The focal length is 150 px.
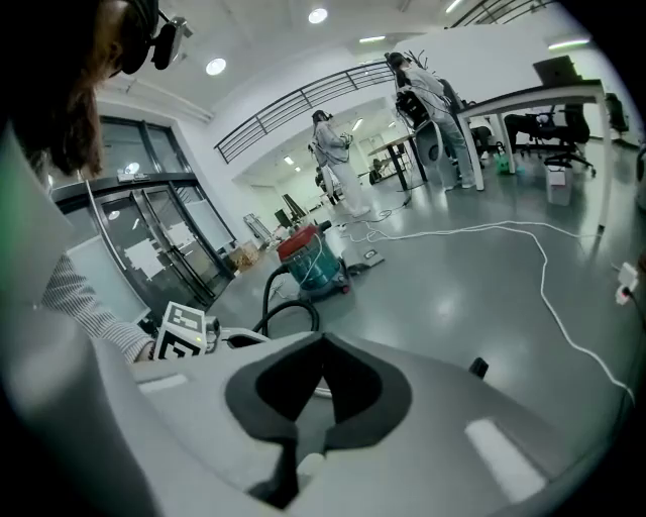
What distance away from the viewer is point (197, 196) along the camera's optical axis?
303.5 centimetres

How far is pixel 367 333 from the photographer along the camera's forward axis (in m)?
0.597

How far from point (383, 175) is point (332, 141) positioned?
12.395 feet

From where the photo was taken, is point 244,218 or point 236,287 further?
point 244,218

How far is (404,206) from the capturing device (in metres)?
1.590

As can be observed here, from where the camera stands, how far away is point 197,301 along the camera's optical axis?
6.794 ft

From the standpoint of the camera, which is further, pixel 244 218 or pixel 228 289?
pixel 244 218

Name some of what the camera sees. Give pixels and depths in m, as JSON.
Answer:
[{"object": "canister", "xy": [309, 256], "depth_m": 0.831}]

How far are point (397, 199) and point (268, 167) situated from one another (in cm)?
499.3

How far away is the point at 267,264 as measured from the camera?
2565 millimetres

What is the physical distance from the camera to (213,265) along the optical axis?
271.9 centimetres

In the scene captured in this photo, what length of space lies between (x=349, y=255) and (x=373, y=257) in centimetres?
17.1

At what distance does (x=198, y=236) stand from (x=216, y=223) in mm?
849

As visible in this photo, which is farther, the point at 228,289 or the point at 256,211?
the point at 256,211

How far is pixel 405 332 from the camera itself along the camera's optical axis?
51.3cm

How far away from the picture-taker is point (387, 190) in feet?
9.080

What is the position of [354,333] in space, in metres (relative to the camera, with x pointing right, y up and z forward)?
(0.139, -0.334, 0.630)

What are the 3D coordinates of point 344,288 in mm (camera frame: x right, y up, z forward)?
(126, -177, 891)
